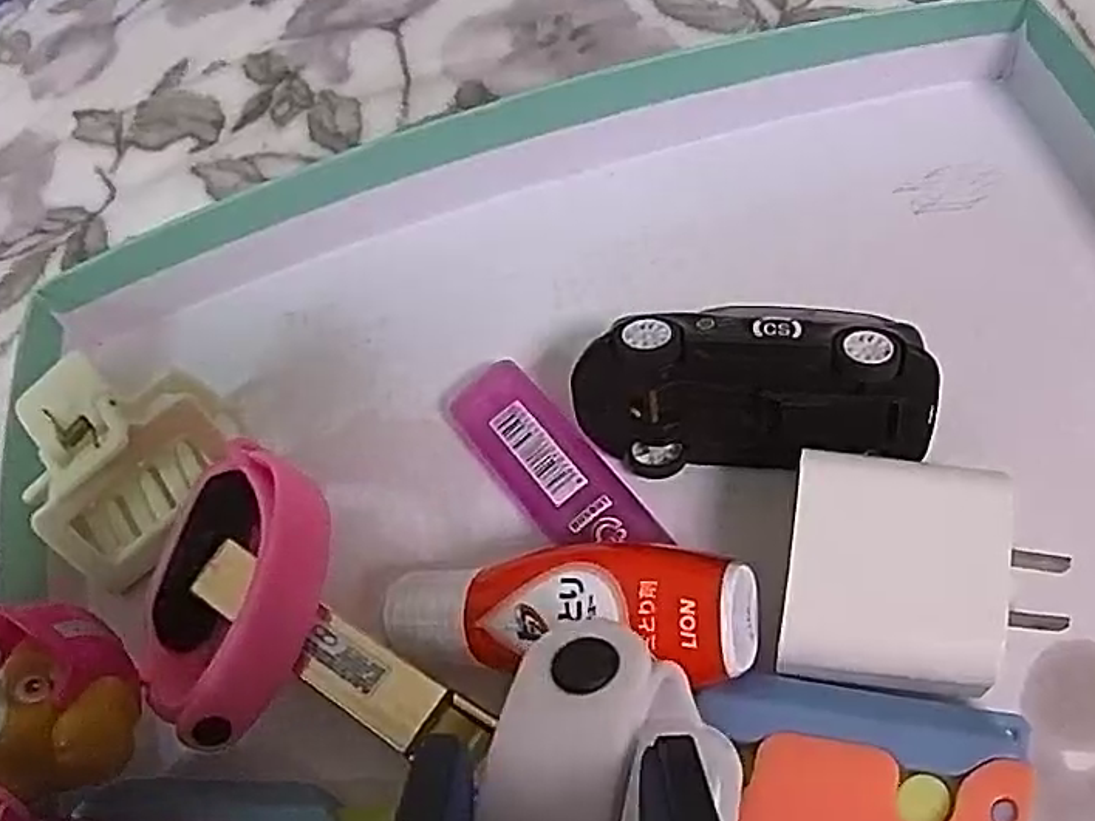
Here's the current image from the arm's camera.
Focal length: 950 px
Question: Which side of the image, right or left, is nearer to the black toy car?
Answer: right

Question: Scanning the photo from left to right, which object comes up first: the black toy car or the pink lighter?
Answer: the pink lighter

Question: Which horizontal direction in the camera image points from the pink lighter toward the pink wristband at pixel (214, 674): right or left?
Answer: left

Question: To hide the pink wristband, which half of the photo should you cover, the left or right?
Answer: left

